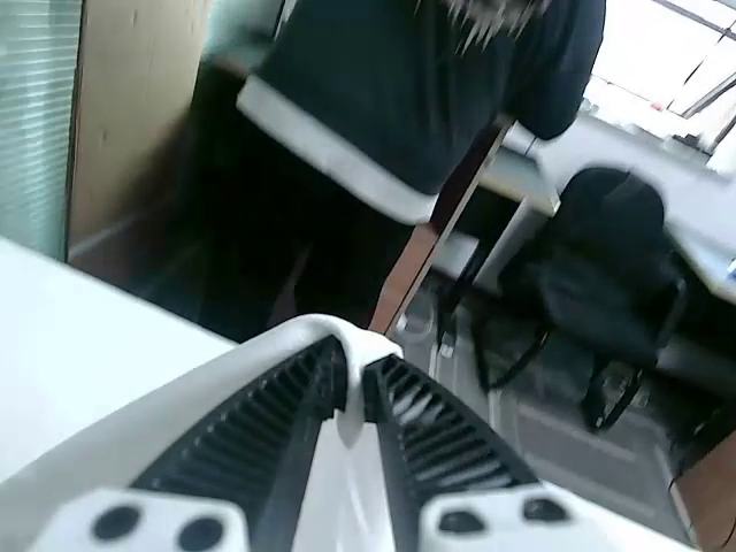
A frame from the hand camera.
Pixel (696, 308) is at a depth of 1965 millimetres.
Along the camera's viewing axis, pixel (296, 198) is 948 millimetres out.
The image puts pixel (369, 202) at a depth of 896 millimetres.
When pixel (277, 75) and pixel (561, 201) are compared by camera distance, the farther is pixel (561, 201).
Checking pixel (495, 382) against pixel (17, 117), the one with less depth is pixel (17, 117).
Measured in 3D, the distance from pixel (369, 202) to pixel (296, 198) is 146 millimetres.
